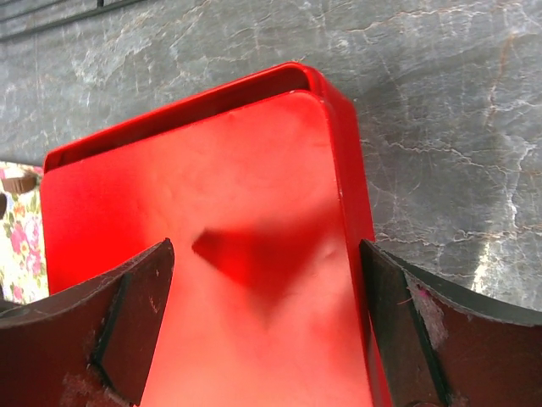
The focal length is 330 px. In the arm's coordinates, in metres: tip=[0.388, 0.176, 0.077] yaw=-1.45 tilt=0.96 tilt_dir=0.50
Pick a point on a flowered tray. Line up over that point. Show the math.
Flowered tray: at (23, 269)
Where the gripper would land: (265, 250)
Offset right in the picture ≈ -0.325 m
Offset up in the picture ≈ -0.047 m
Picture right, in the arm's axes = (cos(yaw), sin(yaw)) = (cos(-1.45), sin(-1.45)) = (0.121, -0.993)
Picture up, in the arm's axes = (-sin(yaw), cos(yaw)) = (0.993, 0.121)
Move = offset right * picture right + offset up * picture up = -0.325 * (0.121, -0.993) + (-0.047) * (0.993, 0.121) = (-0.086, 0.317) m
Goal = tip + move = (0.388, 0.176) + (-0.086, 0.317) = (0.302, 0.493) m
Length of the move = sqrt((-0.086)^2 + 0.317^2) = 0.328 m
Already lined up (within 0.02 m)? 0.328 >= 0.02, so no
